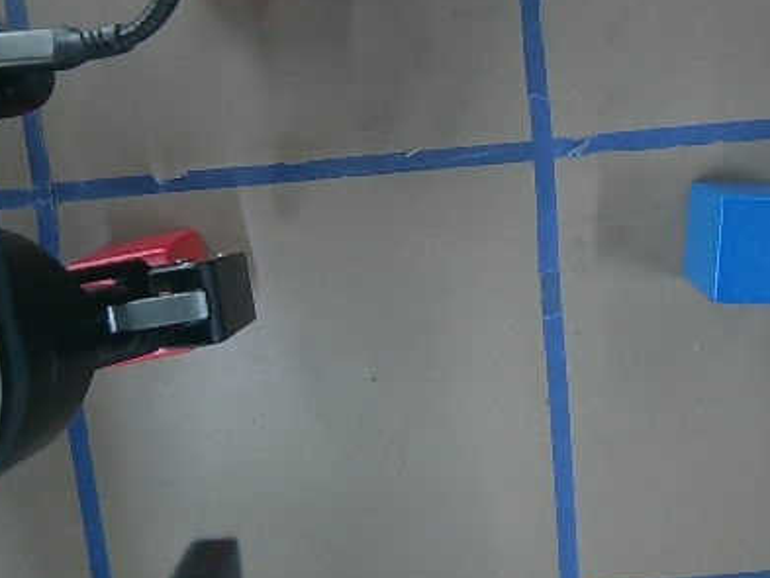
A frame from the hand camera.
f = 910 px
The sideways correction needed to align the end effector with the blue block is 0.125 meters to the right.
The axial distance from the jaws to the blue block is 0.247 meters.
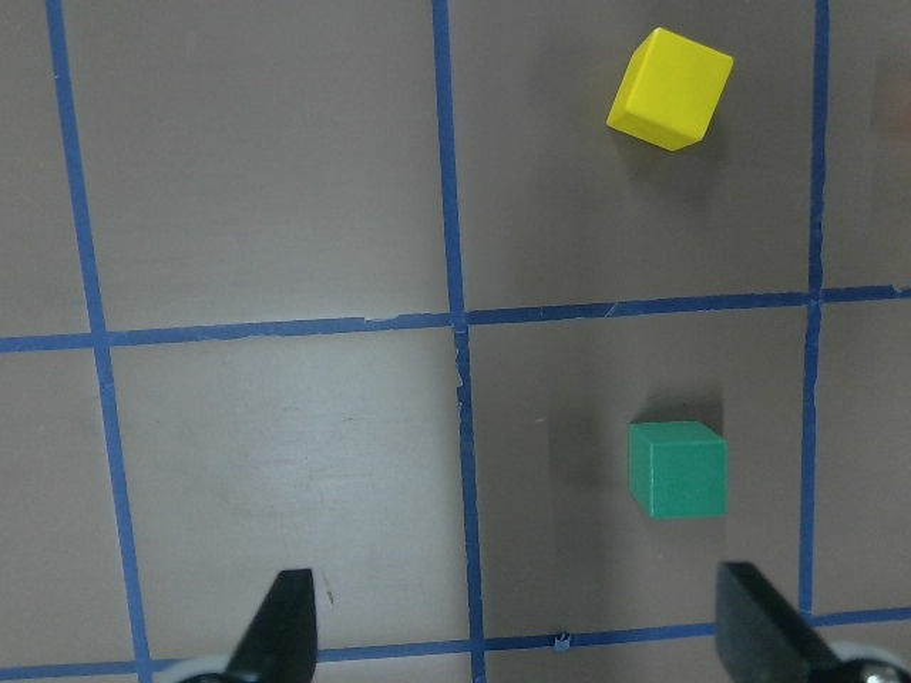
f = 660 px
The sideways correction needed to align the end effector with the yellow block at pixel <675, 77> is 0.110 meters to the right.
The axial distance from the jaws to the yellow block at pixel <675, 77> is 0.242 meters.
